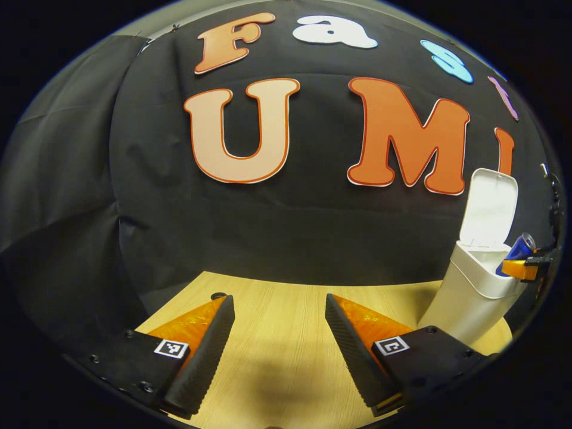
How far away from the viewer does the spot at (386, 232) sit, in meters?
0.429
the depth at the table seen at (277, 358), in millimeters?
290
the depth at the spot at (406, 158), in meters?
0.354
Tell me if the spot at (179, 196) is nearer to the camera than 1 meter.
yes
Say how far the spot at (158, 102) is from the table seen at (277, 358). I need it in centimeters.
81.9
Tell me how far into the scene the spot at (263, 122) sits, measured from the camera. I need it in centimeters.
38.1
